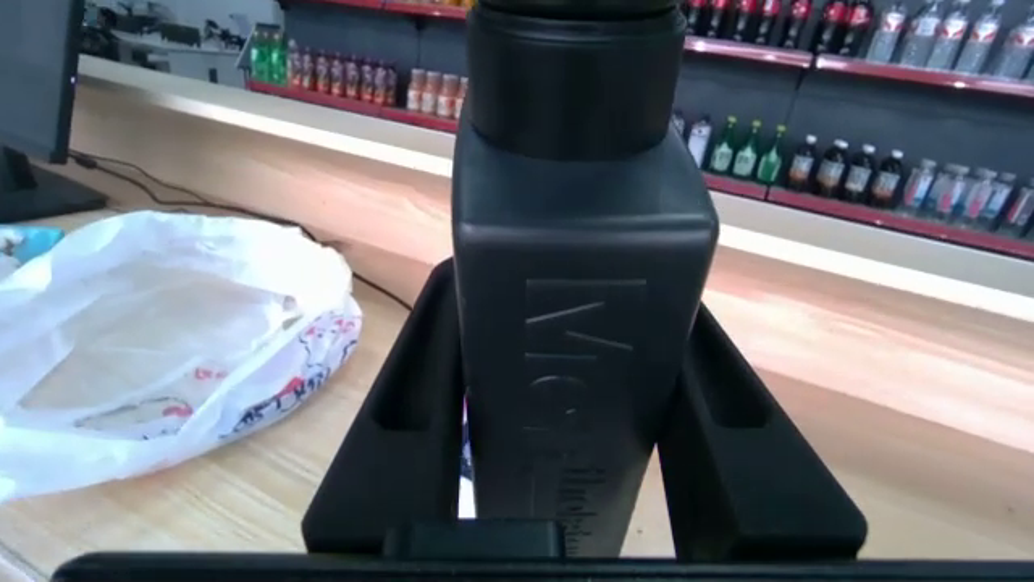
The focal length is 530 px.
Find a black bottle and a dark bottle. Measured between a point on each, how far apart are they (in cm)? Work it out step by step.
Black bottle: pixel (587, 219), depth ≈ 6.7 cm
Dark bottle: pixel (857, 23), depth ≈ 158.4 cm
Difference across the image ≈ 129.9 cm
Depth difference = 158.4 − 6.7 = 151.7 cm
Total distance = √(difference across the image² + depth difference²) = √(129.9² + 151.7²) = 199.7 cm
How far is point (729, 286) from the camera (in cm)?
56.3
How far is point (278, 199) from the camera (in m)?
0.80
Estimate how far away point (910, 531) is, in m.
0.39
